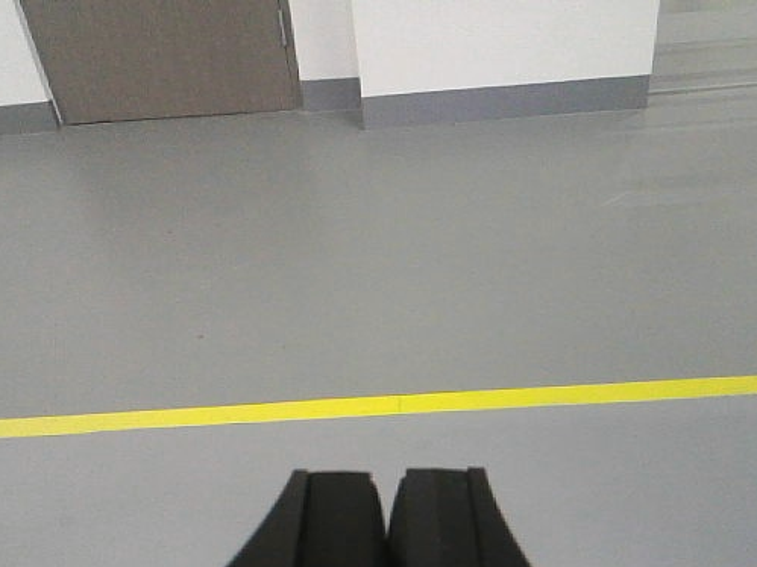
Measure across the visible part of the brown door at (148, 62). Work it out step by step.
True span ≈ 95.0 cm
Edges: (40, 62), (296, 62)
Span in pixels = 296 - 40 = 256 px
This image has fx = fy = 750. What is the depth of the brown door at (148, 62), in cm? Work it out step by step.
Depth = focal length * true span / span in pixels = 750 * 95.0 / 256 = 278.3 cm
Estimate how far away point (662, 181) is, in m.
2.121
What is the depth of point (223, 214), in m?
2.212
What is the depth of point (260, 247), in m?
2.033
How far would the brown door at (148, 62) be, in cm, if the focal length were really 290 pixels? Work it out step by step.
Depth = focal length * true span / span in pixels = 290 * 95.0 / 256 = 107.6 cm
